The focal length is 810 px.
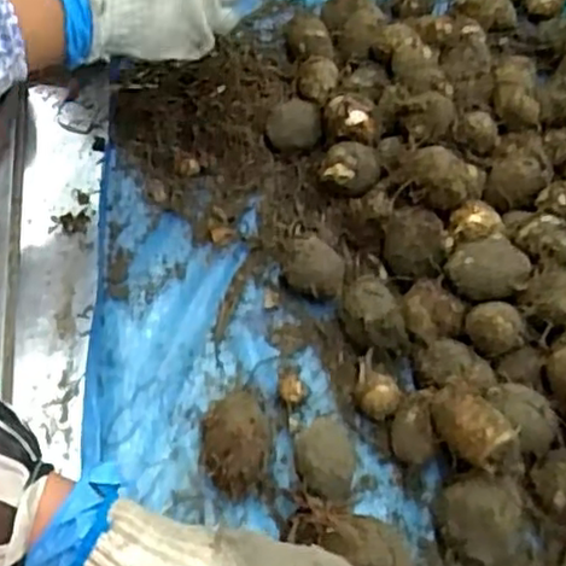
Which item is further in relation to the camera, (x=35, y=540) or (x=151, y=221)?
(x=151, y=221)

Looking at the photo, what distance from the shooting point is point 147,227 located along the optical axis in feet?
1.931

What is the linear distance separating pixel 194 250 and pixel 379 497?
8.15 inches

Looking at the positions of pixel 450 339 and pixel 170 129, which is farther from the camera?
pixel 170 129

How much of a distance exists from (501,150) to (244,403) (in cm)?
28.5

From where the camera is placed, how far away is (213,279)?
0.566 m

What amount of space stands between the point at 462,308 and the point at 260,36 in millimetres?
334

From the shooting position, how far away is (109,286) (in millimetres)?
555

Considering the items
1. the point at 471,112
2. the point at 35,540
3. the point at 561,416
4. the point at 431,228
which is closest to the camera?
the point at 35,540

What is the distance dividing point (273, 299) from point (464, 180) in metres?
0.154

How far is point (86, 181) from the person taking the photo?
0.608 metres

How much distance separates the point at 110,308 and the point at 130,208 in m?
0.089

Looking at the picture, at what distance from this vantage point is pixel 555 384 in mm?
511

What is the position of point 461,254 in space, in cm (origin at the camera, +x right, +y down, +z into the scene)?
(11.0, -1.9, 52.9)

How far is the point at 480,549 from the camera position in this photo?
468 millimetres

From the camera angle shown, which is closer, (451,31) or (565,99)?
(565,99)

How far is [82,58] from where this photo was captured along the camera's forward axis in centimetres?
50.0

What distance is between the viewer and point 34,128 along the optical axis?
62.8 cm

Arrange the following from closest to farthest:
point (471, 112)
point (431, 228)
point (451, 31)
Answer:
point (431, 228), point (471, 112), point (451, 31)

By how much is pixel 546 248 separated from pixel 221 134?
0.245 metres

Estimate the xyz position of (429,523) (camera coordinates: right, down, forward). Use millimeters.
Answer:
(83, 140, 501)

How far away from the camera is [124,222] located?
0.589 meters

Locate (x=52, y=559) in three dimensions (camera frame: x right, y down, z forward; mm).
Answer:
(-87, 104, 300)
